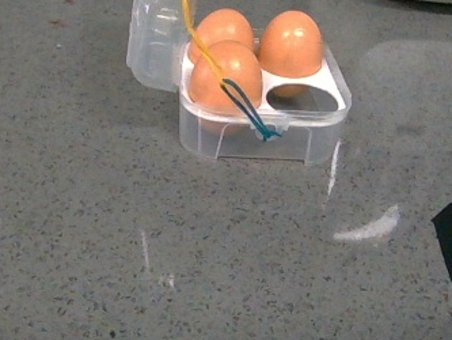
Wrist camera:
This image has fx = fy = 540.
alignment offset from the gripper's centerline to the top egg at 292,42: 0.068m to the right and 0.070m down
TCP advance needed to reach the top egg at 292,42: 0.229m
